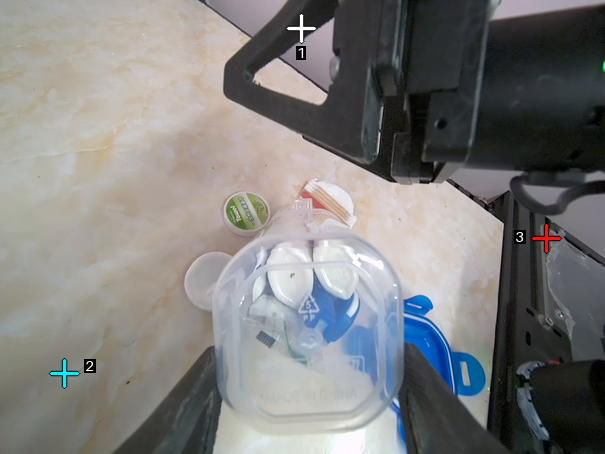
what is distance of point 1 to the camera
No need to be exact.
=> 97 mm
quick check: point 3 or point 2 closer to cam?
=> Point 2
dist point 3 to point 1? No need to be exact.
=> 515 mm
